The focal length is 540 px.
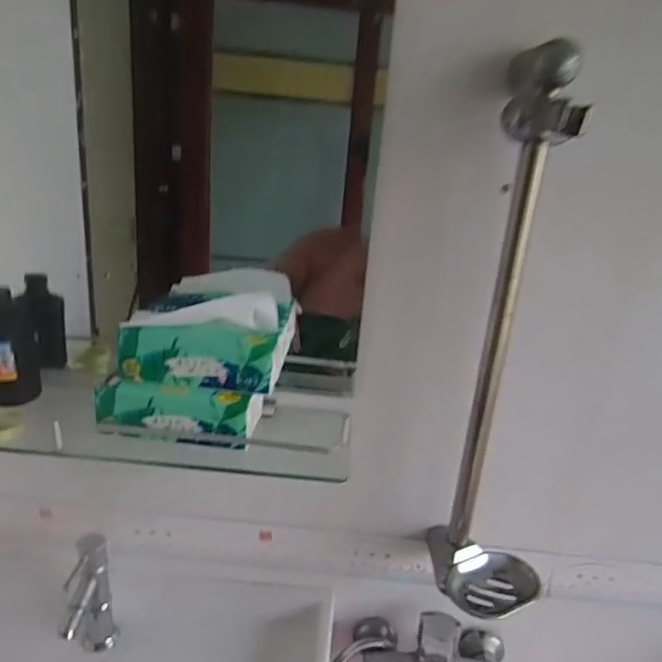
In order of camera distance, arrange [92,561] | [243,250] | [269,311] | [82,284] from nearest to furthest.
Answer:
[269,311] < [92,561] < [82,284] < [243,250]

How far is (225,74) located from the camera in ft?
5.21

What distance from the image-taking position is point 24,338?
60.9 centimetres

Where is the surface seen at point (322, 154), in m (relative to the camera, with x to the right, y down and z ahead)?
(-0.025, -0.556, 1.692)

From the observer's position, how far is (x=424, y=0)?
0.55 metres

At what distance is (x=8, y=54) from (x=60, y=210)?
26.6 cm

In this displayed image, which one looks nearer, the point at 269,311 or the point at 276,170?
the point at 269,311

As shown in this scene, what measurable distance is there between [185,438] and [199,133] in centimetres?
131.4

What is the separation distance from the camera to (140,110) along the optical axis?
1.65m

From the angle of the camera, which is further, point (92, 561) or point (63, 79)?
point (63, 79)

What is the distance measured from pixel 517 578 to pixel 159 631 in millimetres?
459

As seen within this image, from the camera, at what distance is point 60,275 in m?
1.04

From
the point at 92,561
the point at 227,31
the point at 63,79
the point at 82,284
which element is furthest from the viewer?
the point at 227,31

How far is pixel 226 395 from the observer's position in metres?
0.54

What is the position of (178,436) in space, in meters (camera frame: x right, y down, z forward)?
(-0.156, 0.108, 0.547)

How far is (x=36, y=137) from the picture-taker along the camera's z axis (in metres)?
0.93

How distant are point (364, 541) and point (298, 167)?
131.1 cm

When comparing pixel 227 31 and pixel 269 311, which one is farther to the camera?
pixel 227 31

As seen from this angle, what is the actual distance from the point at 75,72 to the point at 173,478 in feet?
2.65

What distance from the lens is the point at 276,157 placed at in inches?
68.73

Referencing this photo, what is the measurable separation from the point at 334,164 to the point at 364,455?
122.8cm

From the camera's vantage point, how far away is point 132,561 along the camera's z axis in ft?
2.37

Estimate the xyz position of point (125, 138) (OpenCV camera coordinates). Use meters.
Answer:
(-0.666, -0.624, 1.739)
